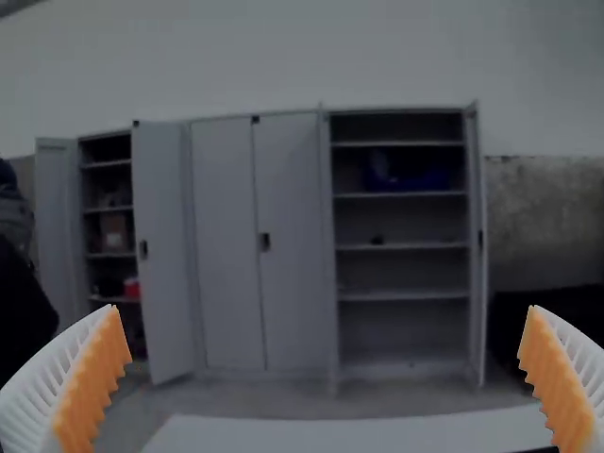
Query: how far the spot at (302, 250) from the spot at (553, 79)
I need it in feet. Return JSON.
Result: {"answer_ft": 8.0}
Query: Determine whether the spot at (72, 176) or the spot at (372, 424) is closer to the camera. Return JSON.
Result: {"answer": "spot at (372, 424)"}
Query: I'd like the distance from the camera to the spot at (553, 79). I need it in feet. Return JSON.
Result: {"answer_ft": 12.1}
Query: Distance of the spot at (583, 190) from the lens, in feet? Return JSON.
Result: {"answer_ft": 12.5}
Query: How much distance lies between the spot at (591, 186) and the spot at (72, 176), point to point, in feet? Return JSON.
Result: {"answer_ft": 13.7}
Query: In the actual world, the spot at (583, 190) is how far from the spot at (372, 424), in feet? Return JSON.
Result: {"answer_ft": 11.3}
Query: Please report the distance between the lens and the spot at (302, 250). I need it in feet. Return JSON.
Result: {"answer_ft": 11.5}
